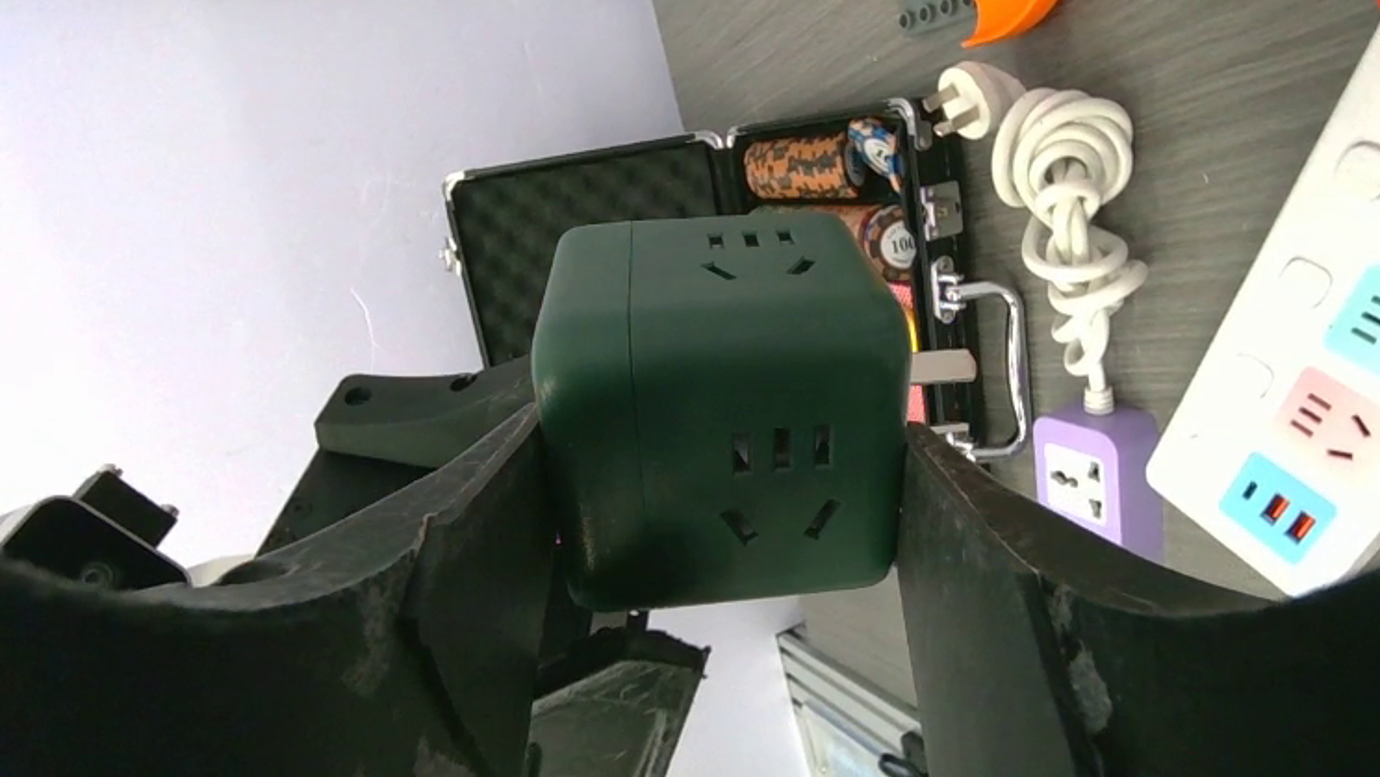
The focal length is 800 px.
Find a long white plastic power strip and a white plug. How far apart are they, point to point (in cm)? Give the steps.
Long white plastic power strip: at (1364, 368), depth ≈ 26.3 cm
White plug: at (976, 88), depth ≈ 35.4 cm
Offset in the image plane ≈ 15.9 cm
Depth offset = 35.4 − 26.3 = 9.1 cm
Total distance = √(offset in the image plane² + depth offset²) = √(15.9² + 9.1²) = 18.3 cm
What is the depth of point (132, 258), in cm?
59.6
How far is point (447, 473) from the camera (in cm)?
11.0
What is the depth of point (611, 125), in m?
0.767
